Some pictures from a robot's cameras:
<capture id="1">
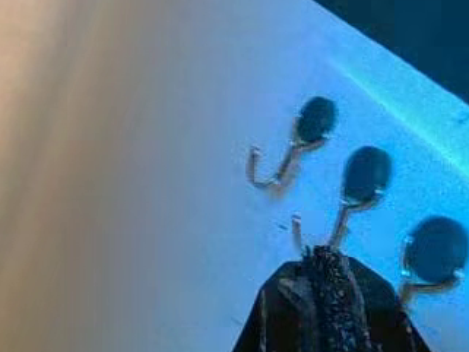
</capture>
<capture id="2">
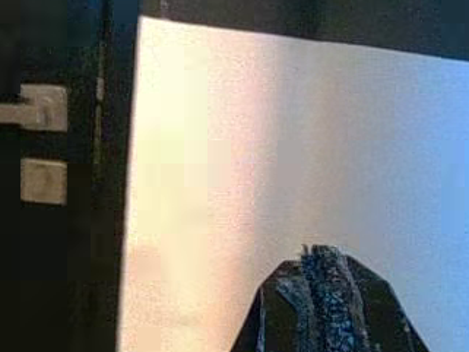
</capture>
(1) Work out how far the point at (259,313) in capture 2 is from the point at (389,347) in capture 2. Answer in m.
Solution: It's about 0.019m.
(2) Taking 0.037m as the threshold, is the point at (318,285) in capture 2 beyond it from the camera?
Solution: yes
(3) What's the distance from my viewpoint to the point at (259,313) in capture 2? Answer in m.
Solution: About 0.088m from the camera.
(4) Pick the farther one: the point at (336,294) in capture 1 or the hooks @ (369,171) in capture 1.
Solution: The farther one is the hooks @ (369,171) in capture 1.
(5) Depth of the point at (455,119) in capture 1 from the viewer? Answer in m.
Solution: Roughly 0.129m.
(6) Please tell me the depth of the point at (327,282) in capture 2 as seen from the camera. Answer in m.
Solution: Around 0.092m.
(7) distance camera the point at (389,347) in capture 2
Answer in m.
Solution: About 0.081m.
